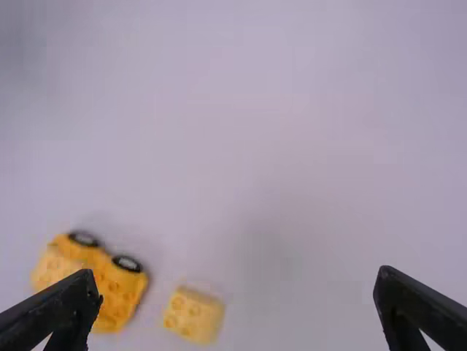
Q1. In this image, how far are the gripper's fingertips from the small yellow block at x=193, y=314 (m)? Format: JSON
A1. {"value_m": 0.169}

